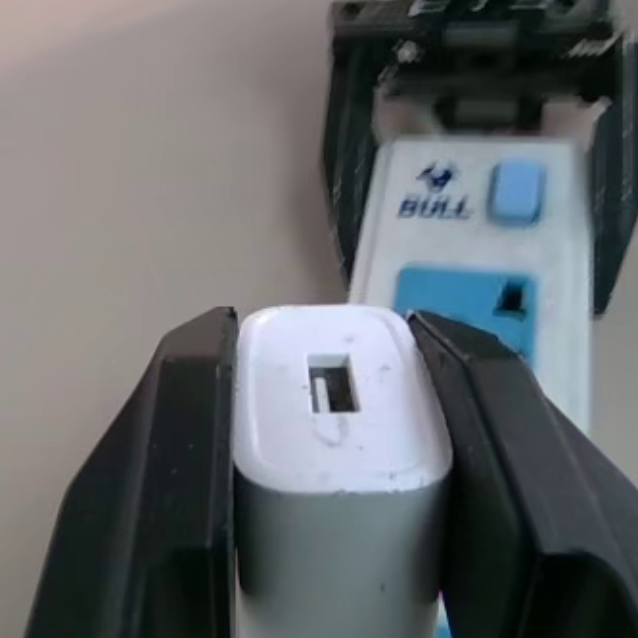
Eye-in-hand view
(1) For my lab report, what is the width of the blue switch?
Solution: 1.2 centimeters
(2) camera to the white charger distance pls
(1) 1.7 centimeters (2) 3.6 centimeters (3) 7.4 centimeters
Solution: 3
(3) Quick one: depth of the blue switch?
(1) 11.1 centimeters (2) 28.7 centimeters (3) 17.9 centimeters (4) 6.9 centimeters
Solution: 3
